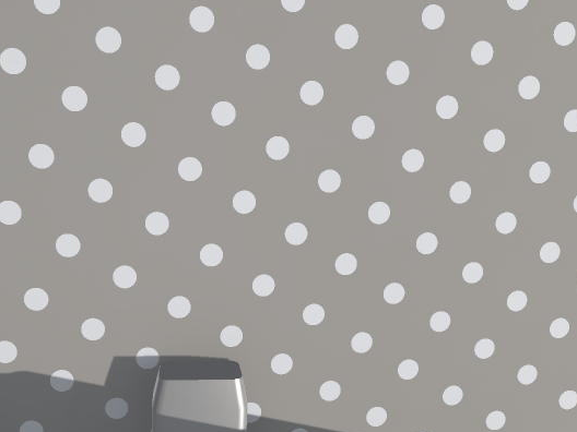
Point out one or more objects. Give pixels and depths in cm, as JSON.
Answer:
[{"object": "plug", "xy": [199, 426], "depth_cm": 9.9}]

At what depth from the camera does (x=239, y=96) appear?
0.335 ft

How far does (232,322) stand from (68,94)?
5.5 cm

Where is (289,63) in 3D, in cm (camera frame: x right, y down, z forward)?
(0.0, -3.0, 10.3)

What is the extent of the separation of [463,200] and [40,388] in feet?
0.314

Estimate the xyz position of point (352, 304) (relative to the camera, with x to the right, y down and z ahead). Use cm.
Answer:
(1.3, 1.9, 11.3)

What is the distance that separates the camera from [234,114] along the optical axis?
102 mm

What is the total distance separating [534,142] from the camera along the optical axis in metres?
0.116

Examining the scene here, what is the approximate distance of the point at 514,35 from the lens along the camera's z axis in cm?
11.2

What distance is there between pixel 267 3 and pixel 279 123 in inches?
0.89

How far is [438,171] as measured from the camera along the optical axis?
4.43 inches

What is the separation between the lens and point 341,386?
0.115 meters

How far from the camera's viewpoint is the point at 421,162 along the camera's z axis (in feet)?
0.366

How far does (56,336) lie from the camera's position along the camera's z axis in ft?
0.331
